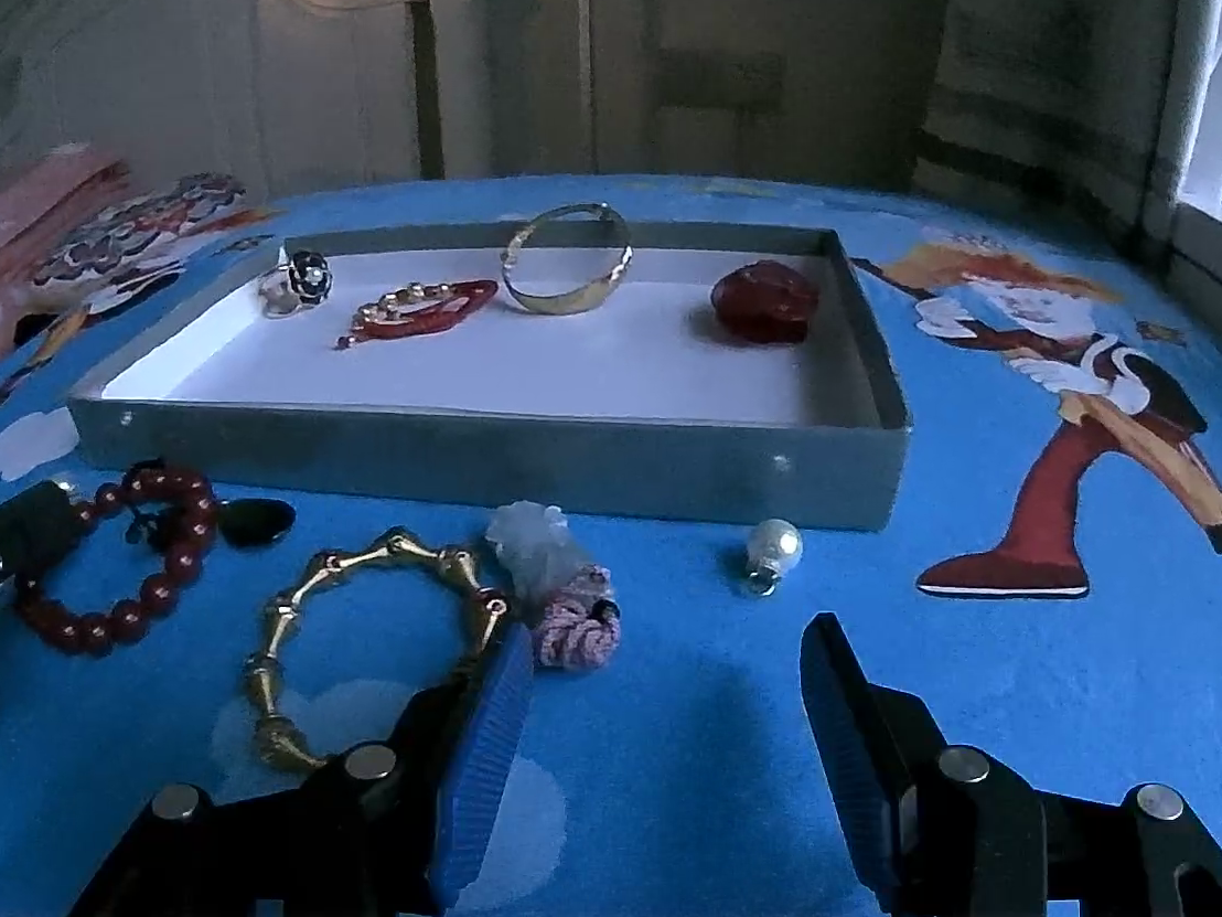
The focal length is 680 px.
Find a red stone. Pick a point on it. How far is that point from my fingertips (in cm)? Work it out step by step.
Where the fingertips would meet: pixel (671, 655), depth ≈ 12.9 cm
Red stone: pixel (767, 304), depth ≈ 25.2 cm
Ahead = object depth - fingertip depth = 25.2 - 12.9 = 12.3 cm
Right of the fingertips ≈ 3.7 cm
Down from the fingertips ≈ -9.9 cm
Distance = √(ahead² + right² + down²) = √(12.3² + 3.7² + (-9.9)²) = 16.2 cm
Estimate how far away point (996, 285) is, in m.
0.347
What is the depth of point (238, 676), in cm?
13.5
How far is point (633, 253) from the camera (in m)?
0.310
